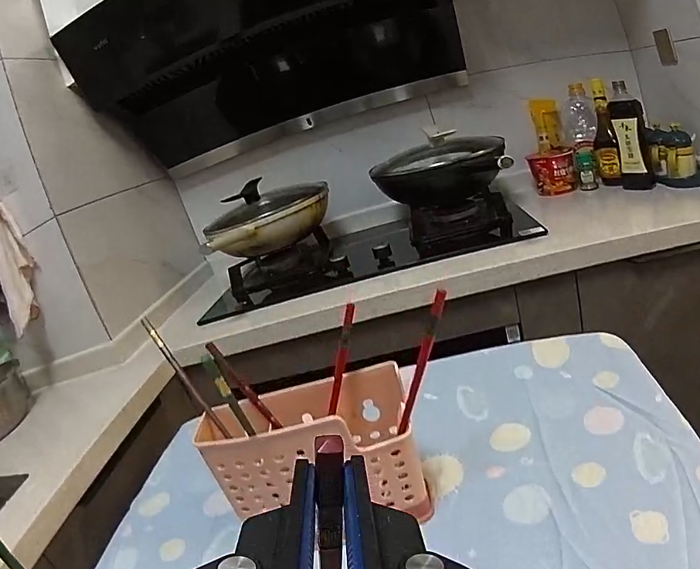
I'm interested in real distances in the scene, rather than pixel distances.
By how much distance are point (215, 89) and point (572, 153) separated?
0.929m

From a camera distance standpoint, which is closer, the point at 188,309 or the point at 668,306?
the point at 668,306

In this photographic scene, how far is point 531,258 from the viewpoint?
31.19 inches

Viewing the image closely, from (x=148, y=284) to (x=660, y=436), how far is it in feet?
3.702

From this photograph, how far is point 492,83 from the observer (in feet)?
4.048

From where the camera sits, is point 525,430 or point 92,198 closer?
point 525,430

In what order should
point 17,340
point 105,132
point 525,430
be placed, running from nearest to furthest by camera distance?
point 525,430
point 17,340
point 105,132

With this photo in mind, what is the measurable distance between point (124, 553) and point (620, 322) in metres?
0.905

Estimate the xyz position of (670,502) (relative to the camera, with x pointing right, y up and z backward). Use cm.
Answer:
(28.7, -17.8, -32.1)

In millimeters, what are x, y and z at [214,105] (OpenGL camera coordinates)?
(-354, 491, -1193)

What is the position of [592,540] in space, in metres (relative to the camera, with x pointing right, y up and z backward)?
(0.206, -0.203, -0.319)

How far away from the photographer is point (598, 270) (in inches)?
31.13

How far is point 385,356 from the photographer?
892mm

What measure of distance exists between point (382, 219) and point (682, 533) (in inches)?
45.94

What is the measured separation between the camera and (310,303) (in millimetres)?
919

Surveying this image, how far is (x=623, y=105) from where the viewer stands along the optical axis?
3.121 ft

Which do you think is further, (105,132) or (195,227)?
(195,227)

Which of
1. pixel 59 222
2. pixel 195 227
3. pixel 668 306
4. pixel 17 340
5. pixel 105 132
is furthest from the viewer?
pixel 195 227

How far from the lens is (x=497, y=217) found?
3.354 feet

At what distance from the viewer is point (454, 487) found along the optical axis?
1.431ft

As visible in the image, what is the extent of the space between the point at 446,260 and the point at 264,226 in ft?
1.309

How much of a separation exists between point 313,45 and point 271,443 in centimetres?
102.9

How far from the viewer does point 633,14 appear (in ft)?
3.341
